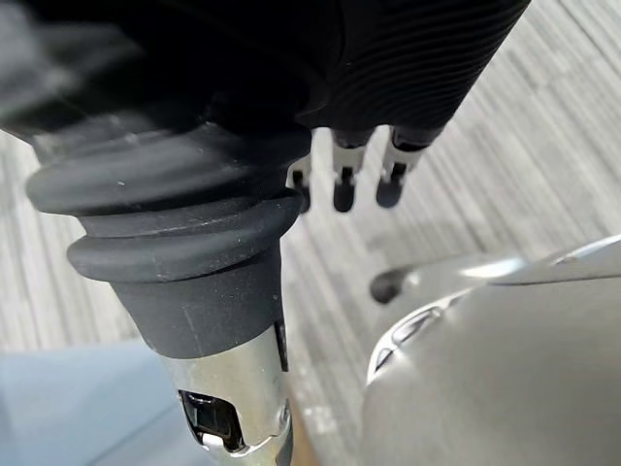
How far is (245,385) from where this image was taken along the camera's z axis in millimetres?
71

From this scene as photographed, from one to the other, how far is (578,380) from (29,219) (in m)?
1.182

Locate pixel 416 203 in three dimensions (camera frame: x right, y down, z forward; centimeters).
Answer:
(21.3, -7.7, 55.1)

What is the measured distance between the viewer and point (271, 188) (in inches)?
2.47

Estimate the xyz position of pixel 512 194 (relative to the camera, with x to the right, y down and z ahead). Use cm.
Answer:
(37.1, -8.8, 52.1)

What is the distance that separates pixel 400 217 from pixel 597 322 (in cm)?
40.2

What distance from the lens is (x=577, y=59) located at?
52.1 cm

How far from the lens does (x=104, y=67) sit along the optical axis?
0.136ft

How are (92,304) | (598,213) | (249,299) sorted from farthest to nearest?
(92,304), (598,213), (249,299)

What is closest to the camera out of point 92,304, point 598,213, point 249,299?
point 249,299

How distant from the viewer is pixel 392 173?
0.148 meters

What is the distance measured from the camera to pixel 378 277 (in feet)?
1.810

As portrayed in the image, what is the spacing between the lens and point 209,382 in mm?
69

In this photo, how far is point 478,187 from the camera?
0.533 m

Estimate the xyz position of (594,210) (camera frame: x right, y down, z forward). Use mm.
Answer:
(492, -57, 492)

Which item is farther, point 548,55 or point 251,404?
point 548,55

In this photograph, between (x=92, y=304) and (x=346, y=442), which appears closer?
(x=346, y=442)

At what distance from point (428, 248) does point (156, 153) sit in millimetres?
551

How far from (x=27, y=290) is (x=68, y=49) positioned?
111.1 cm

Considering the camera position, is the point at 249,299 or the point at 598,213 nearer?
the point at 249,299

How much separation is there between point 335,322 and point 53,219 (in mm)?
831

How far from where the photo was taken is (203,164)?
0.165 feet
